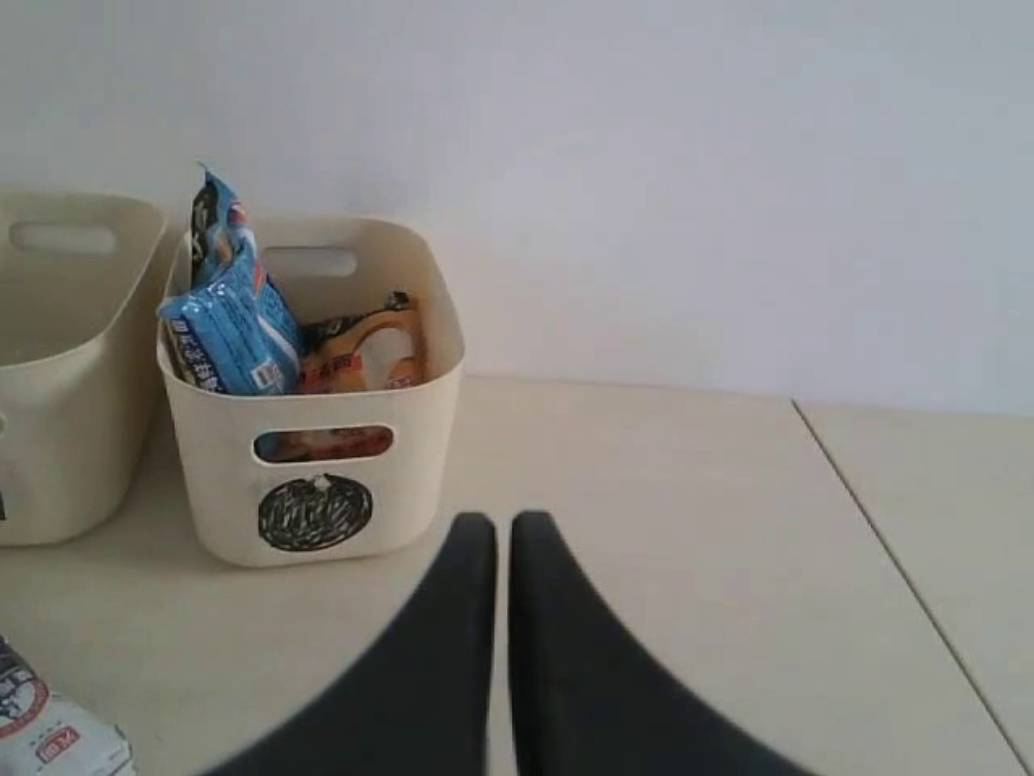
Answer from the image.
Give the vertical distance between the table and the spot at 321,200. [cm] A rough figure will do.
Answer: 16
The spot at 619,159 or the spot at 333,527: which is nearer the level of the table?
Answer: spot at 333,527
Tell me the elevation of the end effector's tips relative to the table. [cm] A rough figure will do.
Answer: 31
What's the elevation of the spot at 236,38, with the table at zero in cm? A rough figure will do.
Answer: 27
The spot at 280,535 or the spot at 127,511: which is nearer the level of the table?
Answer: spot at 127,511
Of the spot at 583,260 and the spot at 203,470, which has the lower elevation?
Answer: spot at 203,470
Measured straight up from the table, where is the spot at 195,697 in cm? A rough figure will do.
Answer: 0
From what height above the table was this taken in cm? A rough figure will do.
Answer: 40
